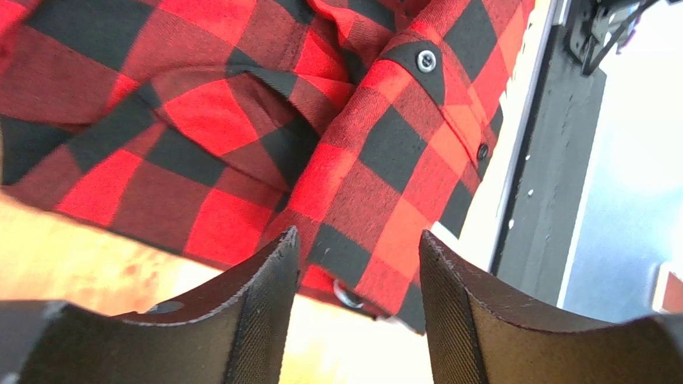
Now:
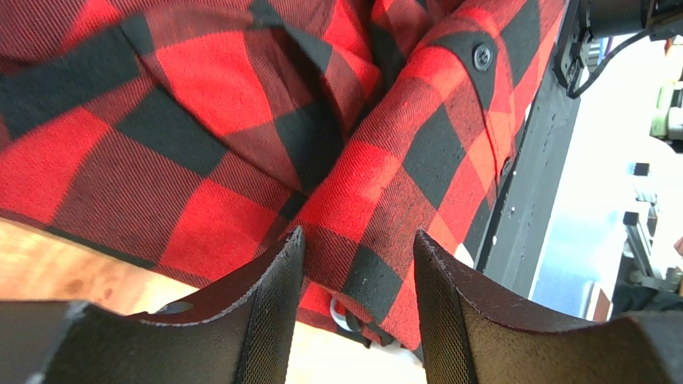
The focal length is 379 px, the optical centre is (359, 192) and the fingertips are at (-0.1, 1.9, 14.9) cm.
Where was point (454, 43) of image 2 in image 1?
[397, 55]
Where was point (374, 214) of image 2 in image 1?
[335, 198]
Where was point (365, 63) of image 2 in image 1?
[334, 82]
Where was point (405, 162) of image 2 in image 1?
[361, 156]
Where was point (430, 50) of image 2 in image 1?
[377, 64]
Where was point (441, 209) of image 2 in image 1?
[406, 193]
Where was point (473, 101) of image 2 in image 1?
[424, 99]
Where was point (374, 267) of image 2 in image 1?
[336, 240]
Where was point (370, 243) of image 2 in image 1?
[331, 221]
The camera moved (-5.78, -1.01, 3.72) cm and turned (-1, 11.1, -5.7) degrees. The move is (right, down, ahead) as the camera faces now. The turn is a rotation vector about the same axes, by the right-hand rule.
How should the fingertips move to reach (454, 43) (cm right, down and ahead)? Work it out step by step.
Match in image 1: (397, 55)
Lens distortion: small
Corrected for the turn = (397, 55) rotated by (1, -11.1, 5.7) degrees = (337, 49)
Parallax in x = 337 - 454 = -117 px
Pixels from centre = 337 - 359 = -22 px
Depth = (focal length * move right - pixels from centre * move ahead) / parallax = (379 * (-5.78) - (-22) * 3.72) / (-117) = (-2190.62 - (-81.84)) / (-117) = -2108.78 / (-117) = 18.0 cm
Right of the camera = (x - centre x) * depth / focal length = (454 - 359) * 18.0 / 379 = 4.5 cm
Down from the camera = (y - centre y) * depth / focal length = (43 - 192) * 18.0 / 379 = -7.1 cm
From the fingertips = (right, down, depth) - fingertips = (4.5, -7.1, 18.0) - (-0.1, 1.9, 14.9) = (4.6, -9.0, 3.1) cm
Between the fingers? no
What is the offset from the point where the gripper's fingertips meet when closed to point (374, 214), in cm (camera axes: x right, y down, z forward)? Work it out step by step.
Match in image 1: (335, 198)
Lens distortion: small
Corrected for the turn = (335, 198) rotated by (1, -11.1, 5.7) degrees = (259, 185)
Parallax in x = 259 - 374 = -115 px
Pixels from centre = 259 - 359 = -100 px
Depth = (focal length * move right - pixels from centre * move ahead) / parallax = (379 * (-5.78) - (-100) * 3.72) / (-115) = (-2190.62 - (-372)) / (-115) = -1818.62 / (-115) = 15.8 cm
Right of the camera = (x - centre x) * depth / focal length = (374 - 359) * 15.8 / 379 = 0.6 cm
Down from the camera = (y - centre y) * depth / focal length = (214 - 192) * 15.8 / 379 = 0.9 cm
From the fingertips = (right, down, depth) - fingertips = (0.6, 0.9, 15.8) - (-0.1, 1.9, 14.9) = (0.7, -1.0, 0.9) cm
Between the fingers? maybe
